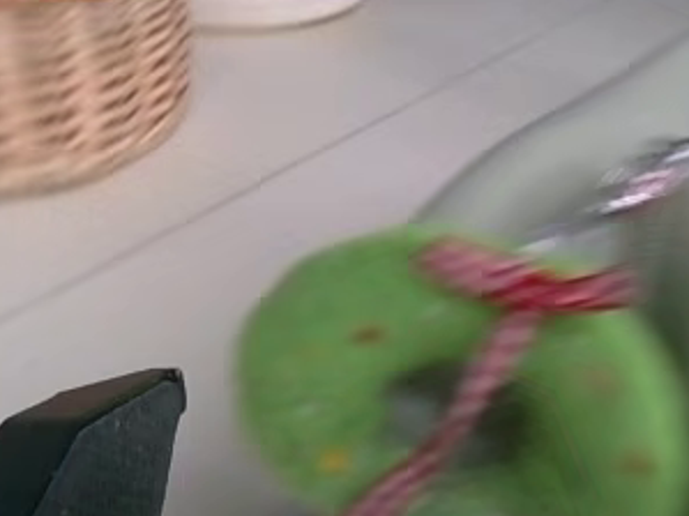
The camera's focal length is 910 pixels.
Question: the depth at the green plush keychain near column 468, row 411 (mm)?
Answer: about 147 mm

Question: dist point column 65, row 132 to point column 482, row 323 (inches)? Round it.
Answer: about 12 in

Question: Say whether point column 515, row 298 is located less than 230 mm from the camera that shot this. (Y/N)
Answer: Y

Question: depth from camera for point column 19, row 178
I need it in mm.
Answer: about 405 mm

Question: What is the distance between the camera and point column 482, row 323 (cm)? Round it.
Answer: about 15 cm

